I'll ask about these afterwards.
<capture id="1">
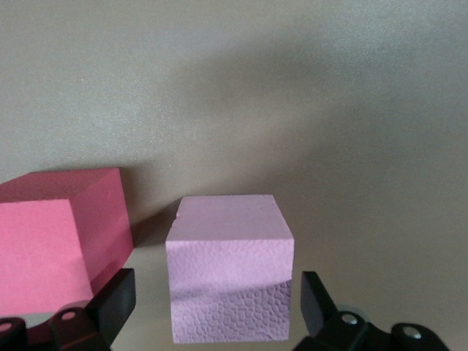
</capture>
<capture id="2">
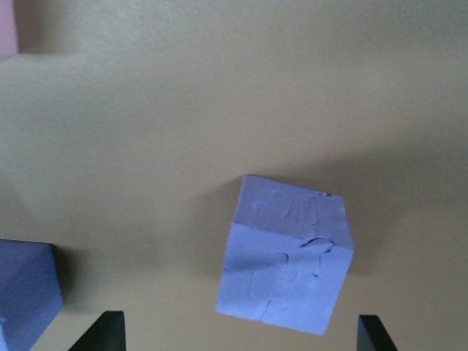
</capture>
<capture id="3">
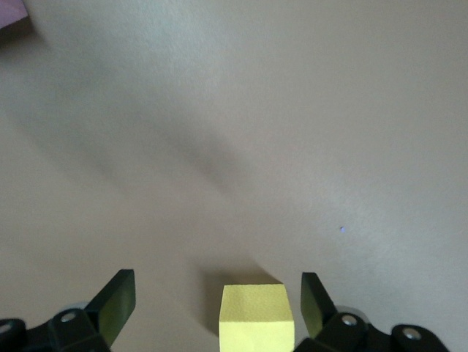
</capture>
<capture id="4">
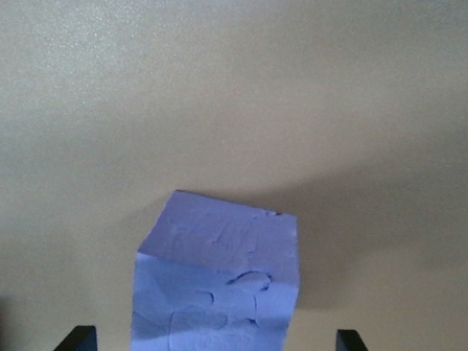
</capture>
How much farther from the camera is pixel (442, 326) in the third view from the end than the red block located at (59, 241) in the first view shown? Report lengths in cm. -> 13.9
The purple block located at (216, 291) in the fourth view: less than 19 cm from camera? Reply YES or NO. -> YES
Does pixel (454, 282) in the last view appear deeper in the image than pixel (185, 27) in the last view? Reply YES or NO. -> YES
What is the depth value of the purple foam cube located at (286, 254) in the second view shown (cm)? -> 19.2
